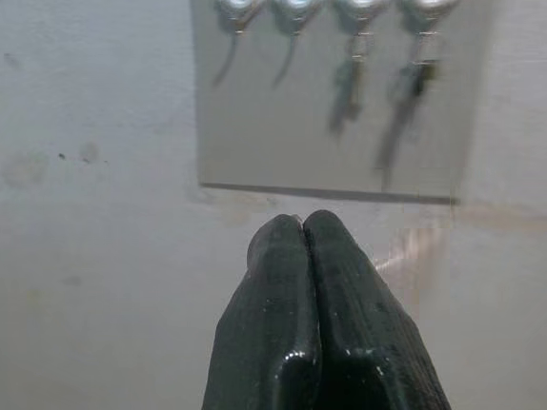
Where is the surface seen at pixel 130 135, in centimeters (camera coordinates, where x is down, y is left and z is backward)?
(-8.2, 17.0, -45.8)

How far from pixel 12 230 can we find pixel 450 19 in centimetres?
57.8

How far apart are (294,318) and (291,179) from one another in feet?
1.238

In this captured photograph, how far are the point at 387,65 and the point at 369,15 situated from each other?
4.8 centimetres

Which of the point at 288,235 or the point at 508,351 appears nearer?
the point at 288,235

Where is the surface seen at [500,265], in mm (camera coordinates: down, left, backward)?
(67, -249, -433)

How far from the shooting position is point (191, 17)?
40.6 cm

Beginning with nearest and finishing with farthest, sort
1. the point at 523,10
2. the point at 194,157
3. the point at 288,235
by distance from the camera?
the point at 288,235, the point at 523,10, the point at 194,157

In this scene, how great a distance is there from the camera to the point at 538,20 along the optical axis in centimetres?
36.0

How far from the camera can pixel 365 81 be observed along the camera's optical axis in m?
0.389

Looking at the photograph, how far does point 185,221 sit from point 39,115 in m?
0.219

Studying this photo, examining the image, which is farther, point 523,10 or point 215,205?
point 215,205

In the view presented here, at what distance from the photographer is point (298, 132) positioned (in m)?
0.417

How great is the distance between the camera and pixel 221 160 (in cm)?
44.5

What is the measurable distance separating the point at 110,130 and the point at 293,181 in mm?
227

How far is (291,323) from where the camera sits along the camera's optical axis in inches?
2.37

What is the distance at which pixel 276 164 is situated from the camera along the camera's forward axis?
433mm

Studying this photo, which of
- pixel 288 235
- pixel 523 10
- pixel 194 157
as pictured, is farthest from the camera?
pixel 194 157

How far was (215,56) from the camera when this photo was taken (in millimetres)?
411

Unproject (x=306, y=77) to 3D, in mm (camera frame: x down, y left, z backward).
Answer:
(-129, -32, -398)

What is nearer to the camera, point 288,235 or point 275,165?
point 288,235

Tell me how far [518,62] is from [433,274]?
23.0 cm

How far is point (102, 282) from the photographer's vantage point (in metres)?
0.525
